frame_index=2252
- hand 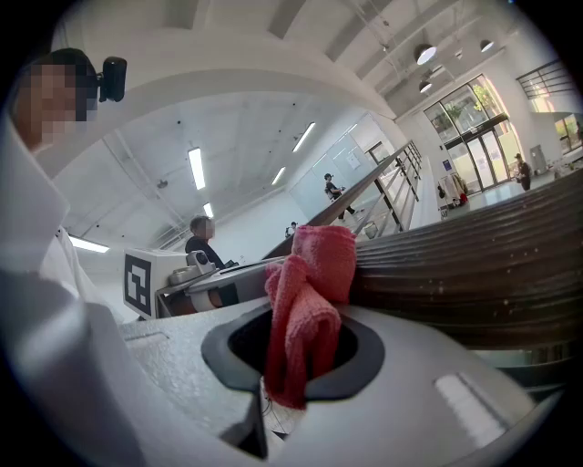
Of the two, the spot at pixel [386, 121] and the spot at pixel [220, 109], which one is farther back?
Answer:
The spot at pixel [386, 121]
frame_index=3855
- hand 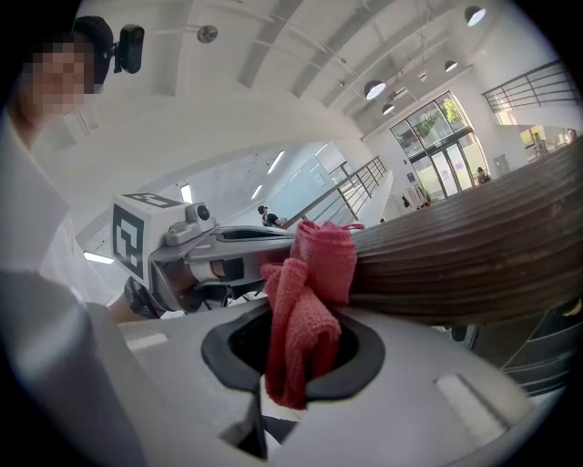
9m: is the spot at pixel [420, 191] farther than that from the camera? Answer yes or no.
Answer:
No
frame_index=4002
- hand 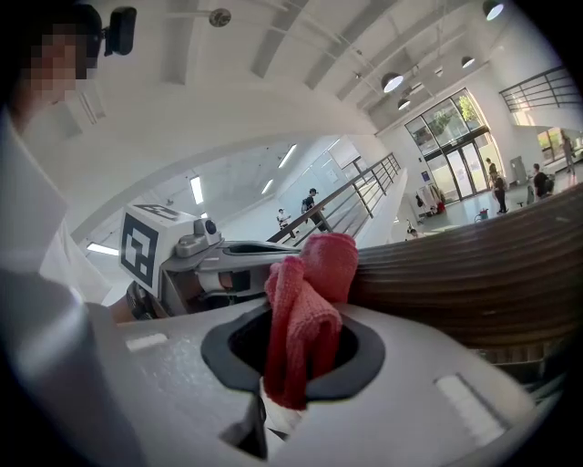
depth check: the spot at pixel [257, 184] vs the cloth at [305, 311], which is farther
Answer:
The spot at pixel [257, 184]
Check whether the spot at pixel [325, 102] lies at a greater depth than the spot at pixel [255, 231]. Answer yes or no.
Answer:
No
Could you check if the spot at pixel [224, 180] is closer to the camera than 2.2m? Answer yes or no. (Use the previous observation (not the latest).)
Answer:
No
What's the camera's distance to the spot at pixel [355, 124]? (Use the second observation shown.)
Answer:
5.16m
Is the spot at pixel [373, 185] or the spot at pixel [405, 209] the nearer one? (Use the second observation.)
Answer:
The spot at pixel [373, 185]
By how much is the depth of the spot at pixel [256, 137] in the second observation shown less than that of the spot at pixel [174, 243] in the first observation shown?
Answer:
2.14m
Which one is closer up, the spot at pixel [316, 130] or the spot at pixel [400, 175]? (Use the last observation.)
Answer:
The spot at pixel [316, 130]
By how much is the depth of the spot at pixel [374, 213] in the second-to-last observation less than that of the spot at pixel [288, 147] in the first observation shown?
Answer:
1.92m
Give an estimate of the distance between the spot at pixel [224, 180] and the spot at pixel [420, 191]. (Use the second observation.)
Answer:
8.29m
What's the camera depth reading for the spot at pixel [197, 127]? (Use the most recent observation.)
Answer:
1.11m
